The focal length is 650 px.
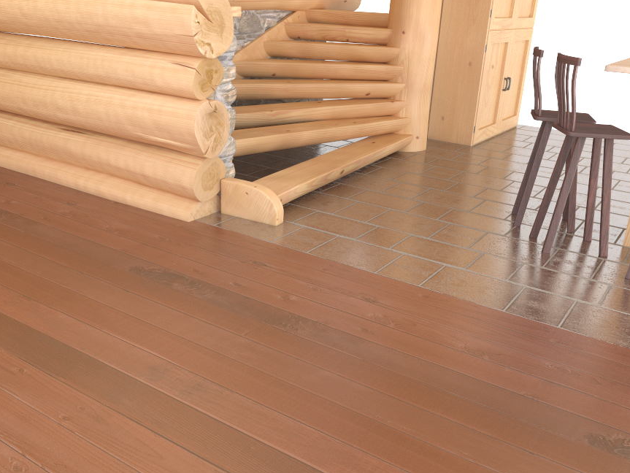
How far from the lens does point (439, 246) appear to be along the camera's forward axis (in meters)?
4.58

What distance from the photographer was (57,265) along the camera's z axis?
3919mm

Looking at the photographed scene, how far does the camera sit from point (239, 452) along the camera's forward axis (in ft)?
7.93

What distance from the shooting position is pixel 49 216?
473 centimetres

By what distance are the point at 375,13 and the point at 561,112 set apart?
3.38 m

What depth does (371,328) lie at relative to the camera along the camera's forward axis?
3385 mm

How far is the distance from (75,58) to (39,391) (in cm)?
319

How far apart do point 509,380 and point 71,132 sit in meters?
4.14

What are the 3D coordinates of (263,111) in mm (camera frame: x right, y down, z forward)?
(-489, -1178, 6095)

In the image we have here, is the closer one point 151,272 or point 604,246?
point 151,272

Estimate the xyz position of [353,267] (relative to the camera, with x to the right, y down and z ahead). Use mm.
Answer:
(246, 198, 4136)

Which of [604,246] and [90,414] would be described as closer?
[90,414]

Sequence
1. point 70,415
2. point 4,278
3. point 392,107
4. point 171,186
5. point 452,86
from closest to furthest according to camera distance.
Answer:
point 70,415 < point 4,278 < point 171,186 < point 392,107 < point 452,86

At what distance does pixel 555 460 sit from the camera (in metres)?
2.48

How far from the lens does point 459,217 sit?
5219mm

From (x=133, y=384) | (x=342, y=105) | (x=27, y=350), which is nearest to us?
(x=133, y=384)

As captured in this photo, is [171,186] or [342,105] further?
[342,105]

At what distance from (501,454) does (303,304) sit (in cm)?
144

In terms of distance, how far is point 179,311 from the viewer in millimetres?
3447

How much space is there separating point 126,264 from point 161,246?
0.36 metres

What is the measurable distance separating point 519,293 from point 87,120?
11.5 ft

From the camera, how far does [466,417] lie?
107 inches

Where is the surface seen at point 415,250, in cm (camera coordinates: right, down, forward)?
(69, 10, 447)
